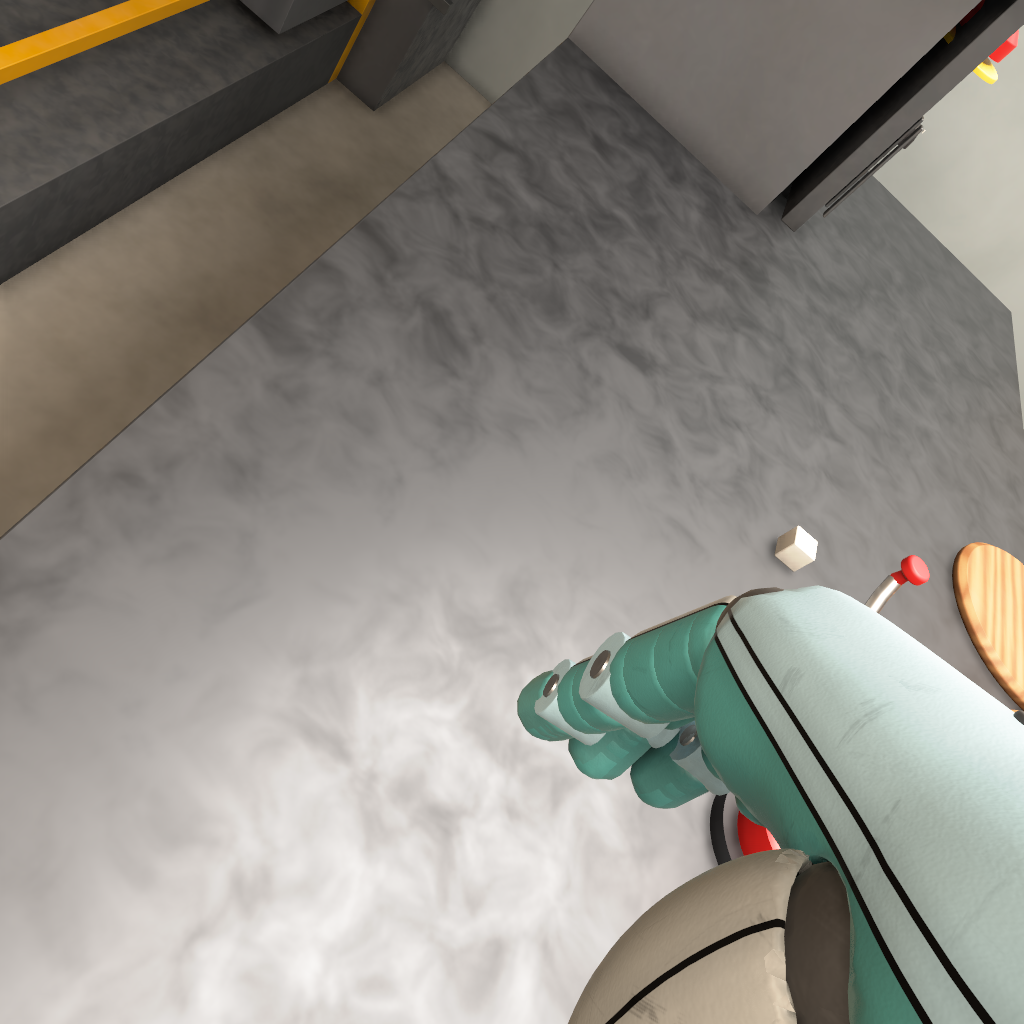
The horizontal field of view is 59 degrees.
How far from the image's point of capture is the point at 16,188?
1.44m

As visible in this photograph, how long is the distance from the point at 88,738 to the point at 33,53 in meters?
1.19

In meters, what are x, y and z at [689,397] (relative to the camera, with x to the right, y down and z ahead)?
(0.198, -0.128, 1.004)

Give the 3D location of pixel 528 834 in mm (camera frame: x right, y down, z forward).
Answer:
(11, 222, 617)

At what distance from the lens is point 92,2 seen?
68.97 inches

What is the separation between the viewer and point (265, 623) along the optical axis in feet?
1.92

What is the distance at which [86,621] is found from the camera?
1.713ft

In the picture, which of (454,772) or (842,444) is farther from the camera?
(842,444)

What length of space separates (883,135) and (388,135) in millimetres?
1563

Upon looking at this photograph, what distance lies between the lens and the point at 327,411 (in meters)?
0.70

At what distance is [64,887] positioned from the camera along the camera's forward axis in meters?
0.45

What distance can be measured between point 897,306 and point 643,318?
0.69 m

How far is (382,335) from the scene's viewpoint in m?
0.78

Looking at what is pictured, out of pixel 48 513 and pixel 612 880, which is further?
pixel 612 880

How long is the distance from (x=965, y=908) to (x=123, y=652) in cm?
52.5

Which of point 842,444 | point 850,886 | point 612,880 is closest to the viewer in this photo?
point 850,886

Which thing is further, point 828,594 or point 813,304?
point 813,304

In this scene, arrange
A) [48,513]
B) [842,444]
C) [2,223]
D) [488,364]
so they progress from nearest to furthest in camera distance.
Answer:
[48,513] < [488,364] < [842,444] < [2,223]

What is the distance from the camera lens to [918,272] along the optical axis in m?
1.65

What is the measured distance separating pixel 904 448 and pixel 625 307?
0.50 meters

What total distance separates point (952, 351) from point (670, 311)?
29.19 inches

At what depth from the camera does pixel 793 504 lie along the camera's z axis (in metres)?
1.02

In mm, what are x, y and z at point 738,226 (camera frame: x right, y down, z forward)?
(328, -414, 1303)
